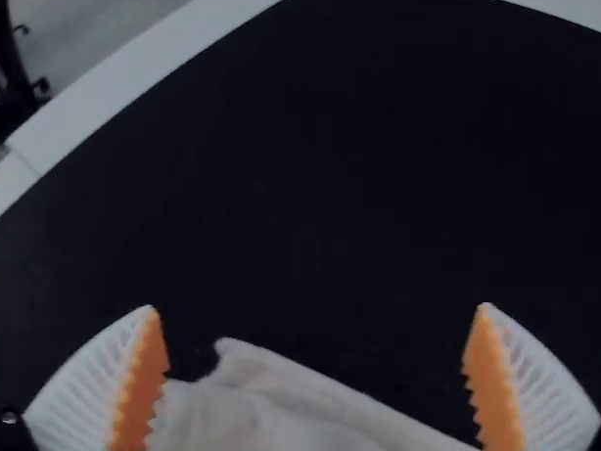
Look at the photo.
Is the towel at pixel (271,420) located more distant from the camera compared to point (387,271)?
no
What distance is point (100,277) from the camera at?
41.4 centimetres
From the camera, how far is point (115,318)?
38.1 centimetres
